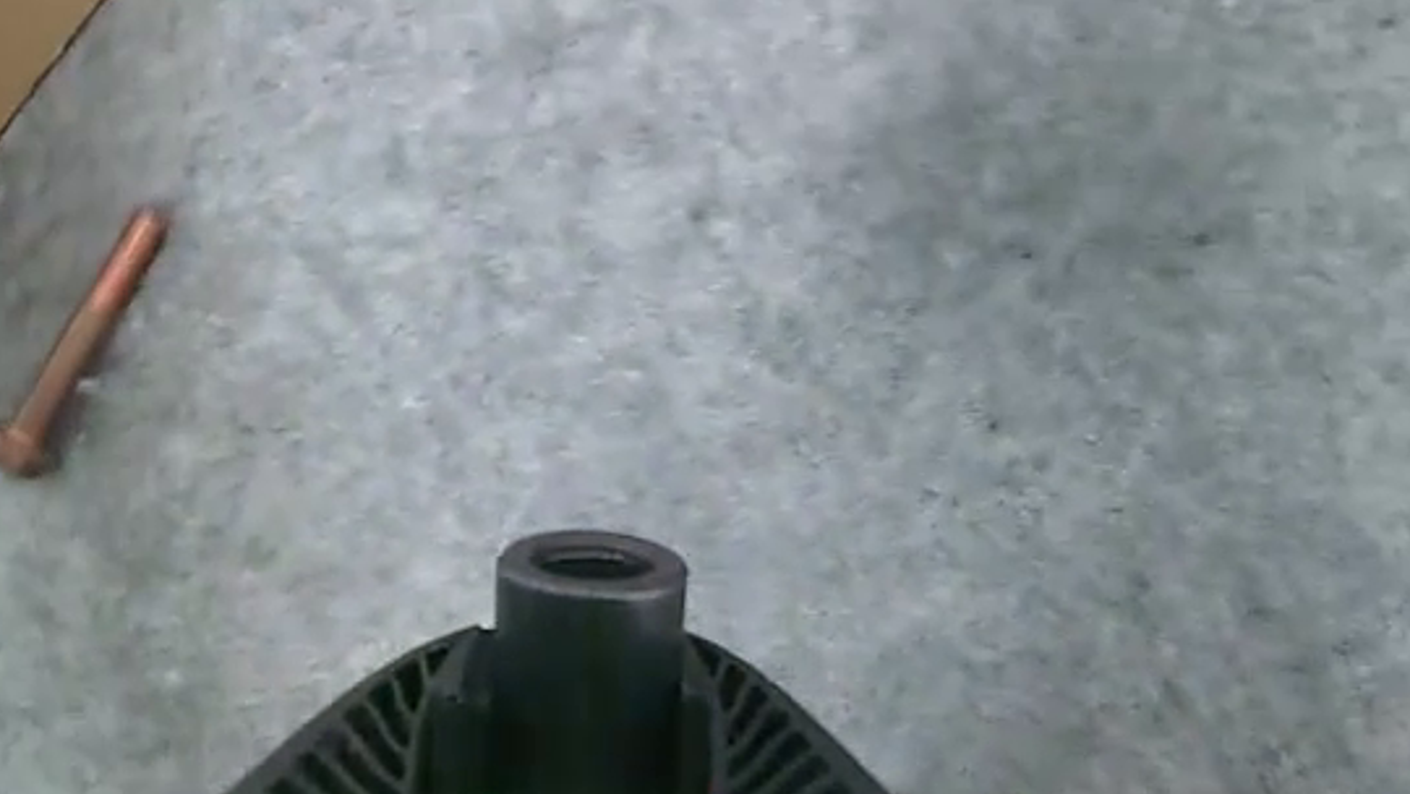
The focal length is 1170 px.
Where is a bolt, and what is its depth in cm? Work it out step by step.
Location: (71, 346)
Edges: (4, 471), (141, 207)
Size in the image = √((141 - 4)² + (471 - 207)²) = 297 px
True size ≈ 7.5 cm
Distance = focal length × true size / size in the image = 1170 × 7.5 / 297 = 29.5 cm
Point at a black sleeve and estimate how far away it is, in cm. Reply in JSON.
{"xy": [586, 737], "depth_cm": 11.9}
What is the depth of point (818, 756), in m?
0.108
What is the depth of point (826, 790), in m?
0.103
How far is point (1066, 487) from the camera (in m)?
0.251
